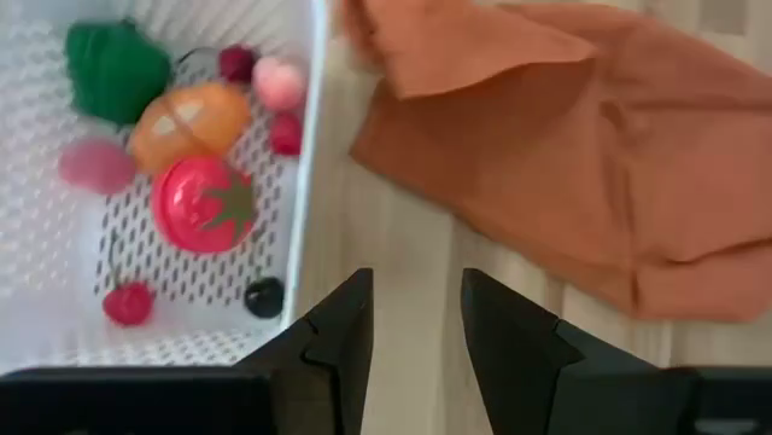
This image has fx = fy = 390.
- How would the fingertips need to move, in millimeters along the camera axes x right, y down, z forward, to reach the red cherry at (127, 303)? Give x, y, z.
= (-162, 29, 115)
